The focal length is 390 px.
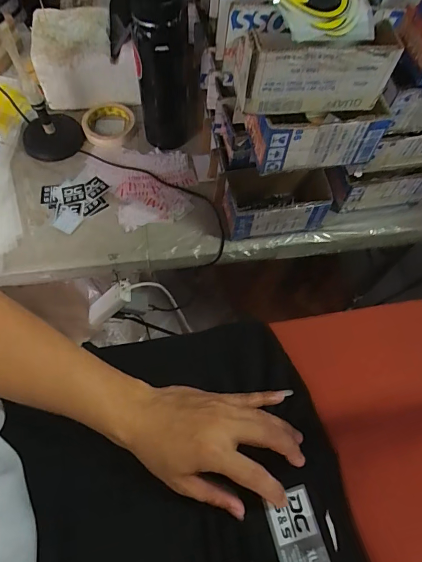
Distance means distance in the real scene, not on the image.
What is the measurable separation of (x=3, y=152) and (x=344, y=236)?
63.7 centimetres

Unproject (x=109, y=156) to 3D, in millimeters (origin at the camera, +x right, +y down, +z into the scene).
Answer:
(-189, -232, 715)

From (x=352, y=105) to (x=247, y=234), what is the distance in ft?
0.828

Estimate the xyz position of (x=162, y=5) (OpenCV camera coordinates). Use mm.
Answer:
(-62, -352, 492)

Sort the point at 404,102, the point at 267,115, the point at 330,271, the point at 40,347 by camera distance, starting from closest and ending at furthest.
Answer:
the point at 40,347
the point at 267,115
the point at 404,102
the point at 330,271

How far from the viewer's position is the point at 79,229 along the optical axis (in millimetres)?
636

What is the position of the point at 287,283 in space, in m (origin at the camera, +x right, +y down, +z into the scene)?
(0.263, 0.008, 1.316)

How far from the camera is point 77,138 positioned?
0.734 m

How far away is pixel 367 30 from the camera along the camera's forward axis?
1.262 ft

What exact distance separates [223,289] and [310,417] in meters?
0.966

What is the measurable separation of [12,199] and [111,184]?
0.546 ft

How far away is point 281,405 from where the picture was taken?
0.389m

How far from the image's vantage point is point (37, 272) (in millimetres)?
612

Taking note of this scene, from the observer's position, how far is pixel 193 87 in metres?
0.714

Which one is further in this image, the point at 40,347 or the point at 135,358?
the point at 135,358

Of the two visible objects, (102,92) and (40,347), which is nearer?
(40,347)

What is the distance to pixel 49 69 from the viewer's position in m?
0.701

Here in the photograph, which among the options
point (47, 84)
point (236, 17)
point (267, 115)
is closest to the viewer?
point (236, 17)

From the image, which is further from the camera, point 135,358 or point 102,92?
point 102,92

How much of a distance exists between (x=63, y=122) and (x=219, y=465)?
691mm

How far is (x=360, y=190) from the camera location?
62.4 cm

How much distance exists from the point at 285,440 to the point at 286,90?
34.4 cm

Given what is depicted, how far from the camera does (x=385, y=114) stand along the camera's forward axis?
0.449m
